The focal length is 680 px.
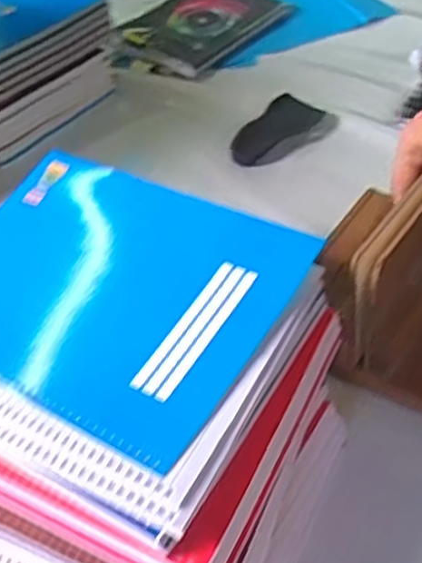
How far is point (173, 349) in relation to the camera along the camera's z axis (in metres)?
0.43

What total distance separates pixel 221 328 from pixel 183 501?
4.62 inches

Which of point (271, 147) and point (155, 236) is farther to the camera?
point (271, 147)

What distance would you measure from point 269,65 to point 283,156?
0.594ft

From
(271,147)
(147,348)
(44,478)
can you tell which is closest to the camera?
(44,478)

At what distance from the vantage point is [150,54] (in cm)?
90.3

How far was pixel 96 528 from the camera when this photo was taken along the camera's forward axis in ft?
1.23

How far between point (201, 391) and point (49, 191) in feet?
0.75

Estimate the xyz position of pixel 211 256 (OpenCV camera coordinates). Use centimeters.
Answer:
(0.0, -1.7, 47.1)

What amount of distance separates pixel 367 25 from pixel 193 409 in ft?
2.31

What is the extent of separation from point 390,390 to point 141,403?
21.4 cm

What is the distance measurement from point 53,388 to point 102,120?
482 millimetres

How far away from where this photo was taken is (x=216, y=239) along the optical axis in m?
0.48

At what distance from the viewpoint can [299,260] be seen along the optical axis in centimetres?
46.9

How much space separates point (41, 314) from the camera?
447mm

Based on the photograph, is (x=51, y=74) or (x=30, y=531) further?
(x=51, y=74)

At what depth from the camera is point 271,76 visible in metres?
0.85

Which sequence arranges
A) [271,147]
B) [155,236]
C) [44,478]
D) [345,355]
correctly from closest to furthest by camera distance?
1. [44,478]
2. [155,236]
3. [345,355]
4. [271,147]

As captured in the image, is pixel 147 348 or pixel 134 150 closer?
pixel 147 348

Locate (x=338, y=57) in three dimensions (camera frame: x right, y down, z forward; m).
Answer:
(0.156, -0.279, 0.879)

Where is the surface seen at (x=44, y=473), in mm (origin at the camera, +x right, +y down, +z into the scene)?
(-95, 109, 381)

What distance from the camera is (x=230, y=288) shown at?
0.46 meters

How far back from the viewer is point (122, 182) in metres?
0.52
